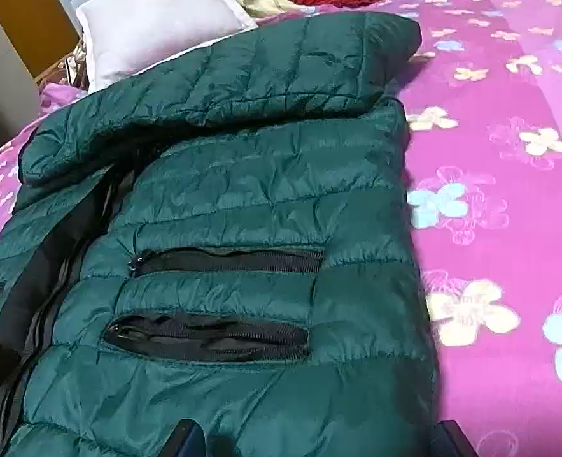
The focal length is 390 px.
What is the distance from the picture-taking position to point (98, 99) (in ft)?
1.377

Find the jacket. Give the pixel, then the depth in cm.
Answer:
[231,206], 22.5 cm

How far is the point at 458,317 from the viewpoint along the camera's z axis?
6.20 inches

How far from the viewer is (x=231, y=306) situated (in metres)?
0.168

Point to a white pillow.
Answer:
[155,21]

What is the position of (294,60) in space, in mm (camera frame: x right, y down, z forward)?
(8, -141, 305)

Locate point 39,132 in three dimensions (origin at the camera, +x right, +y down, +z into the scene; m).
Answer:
(-0.288, -0.133, 0.403)

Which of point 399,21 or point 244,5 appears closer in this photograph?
point 399,21

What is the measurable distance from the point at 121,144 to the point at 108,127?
22 millimetres

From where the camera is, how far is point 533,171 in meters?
0.210

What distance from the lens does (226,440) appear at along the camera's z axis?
117 millimetres

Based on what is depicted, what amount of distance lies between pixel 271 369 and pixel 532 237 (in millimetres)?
149

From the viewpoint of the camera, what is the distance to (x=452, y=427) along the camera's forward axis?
9.3 cm

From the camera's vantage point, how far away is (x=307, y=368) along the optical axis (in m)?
0.132

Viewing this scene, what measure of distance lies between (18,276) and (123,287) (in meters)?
0.136

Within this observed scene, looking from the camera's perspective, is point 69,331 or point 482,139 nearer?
point 69,331

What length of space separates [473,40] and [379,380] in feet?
1.509

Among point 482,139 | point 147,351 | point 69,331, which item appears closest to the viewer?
point 147,351

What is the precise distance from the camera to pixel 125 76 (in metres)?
0.843
